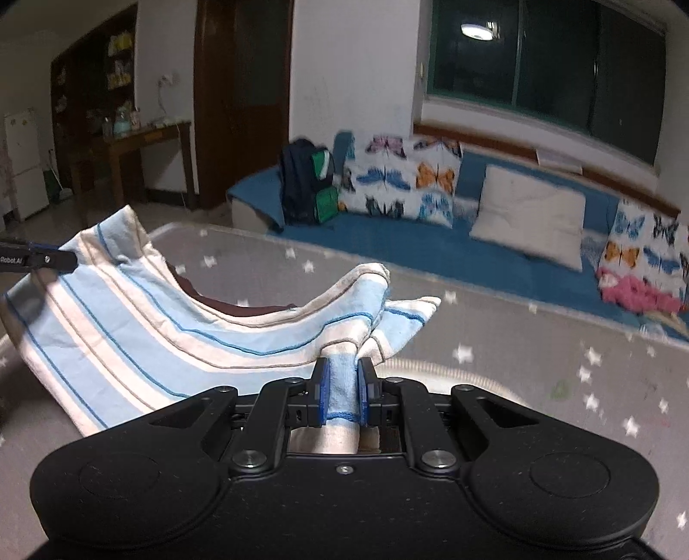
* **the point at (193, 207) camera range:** 8 ft
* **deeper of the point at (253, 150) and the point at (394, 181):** The point at (253, 150)
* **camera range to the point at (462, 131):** 5 ft
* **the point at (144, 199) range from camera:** 8 ft
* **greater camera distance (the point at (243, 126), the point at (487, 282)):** The point at (243, 126)
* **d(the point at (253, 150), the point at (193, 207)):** 2 ft
